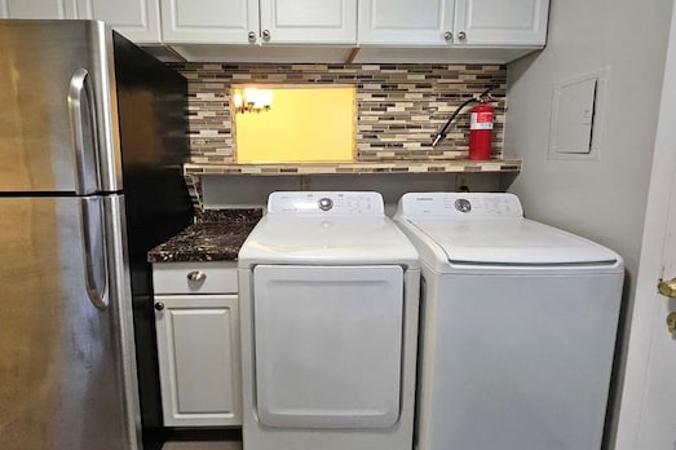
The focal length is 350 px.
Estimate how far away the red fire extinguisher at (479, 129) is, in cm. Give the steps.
Opposite edges: (483, 98), (479, 161)
Real size ≈ 34.4 cm
Size in the image = √((483 - 479)² + (161 - 98)²) = 63 px
Distance = focal length × real size / size in the image = 350 × 34.4 / 63 = 191.1 cm
